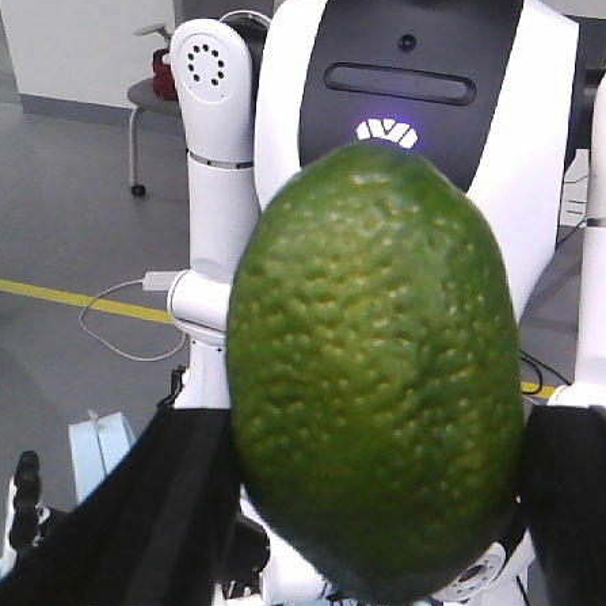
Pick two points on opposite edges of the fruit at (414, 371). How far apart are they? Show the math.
Real size ≈ 4.9 cm
Endpoints: (230, 384), (516, 364)
Size in pixels = √((516 − 230)² + (384 − 364)²) = 287 px
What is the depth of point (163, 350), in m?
2.113
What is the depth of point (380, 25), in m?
0.602
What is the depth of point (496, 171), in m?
0.576
